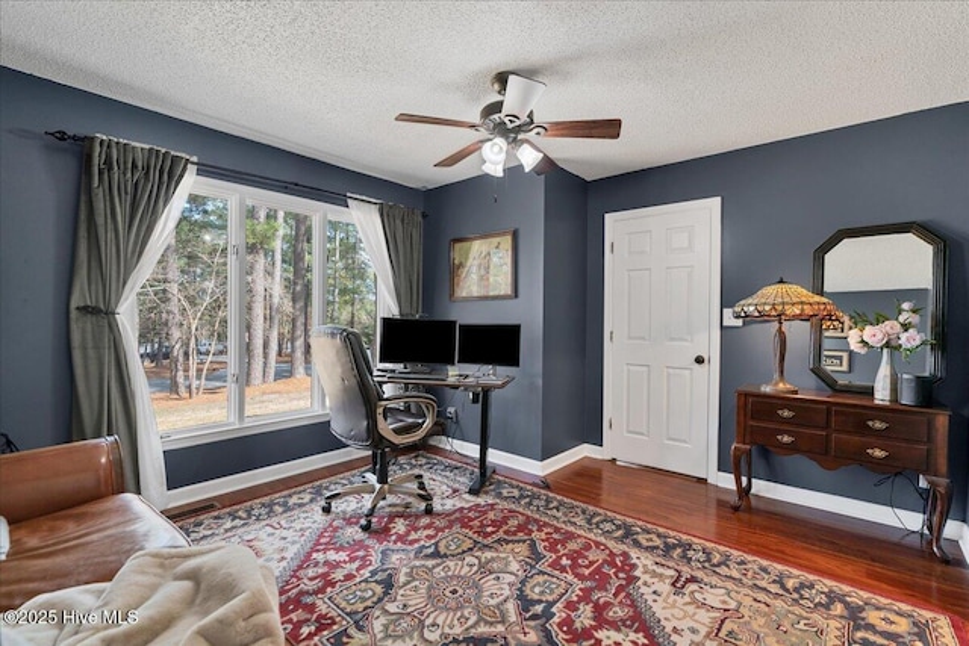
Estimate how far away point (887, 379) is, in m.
2.523
